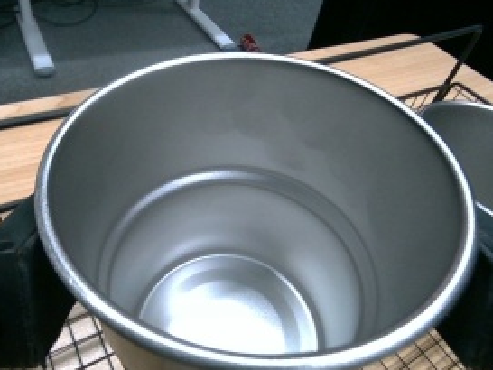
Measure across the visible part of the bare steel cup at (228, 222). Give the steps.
Physical size ≈ 7.3 cm
Edge pixels: (37, 222), (474, 222)
Apparent size = 474 − 37 = 437 px
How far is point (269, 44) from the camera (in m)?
1.74
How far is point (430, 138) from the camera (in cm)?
7.9
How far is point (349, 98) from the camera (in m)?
0.09
